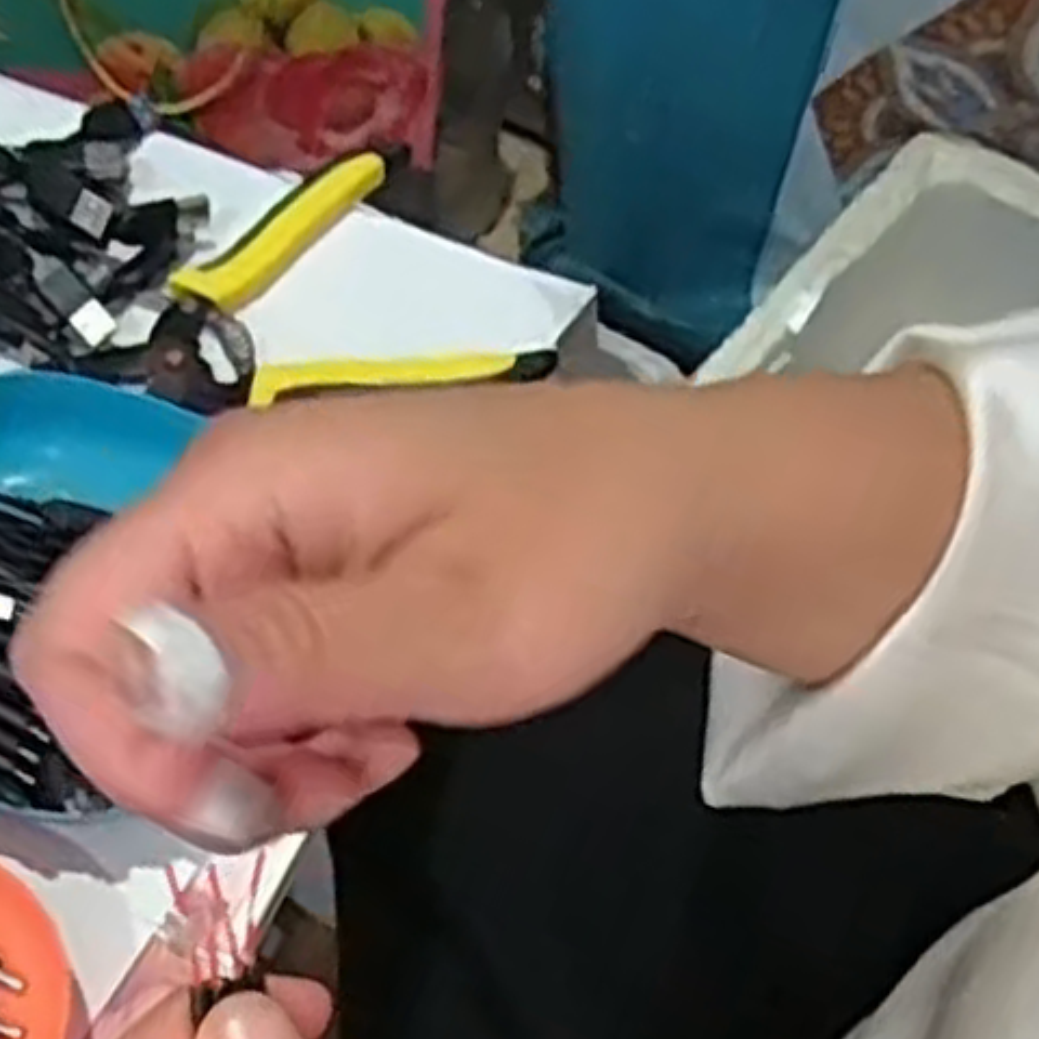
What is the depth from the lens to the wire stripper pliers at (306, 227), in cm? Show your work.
Opposite edges: (156, 393), (557, 349)
True span across the view: about 13.9 cm
Span in the image = sqrt((557 - 156)^2 + (393 - 349)^2) = 403 px
Focal length: about 1510 px
Depth = focal length * true span / span in the image = 1510 * 13.9 / 403 = 52.1 cm
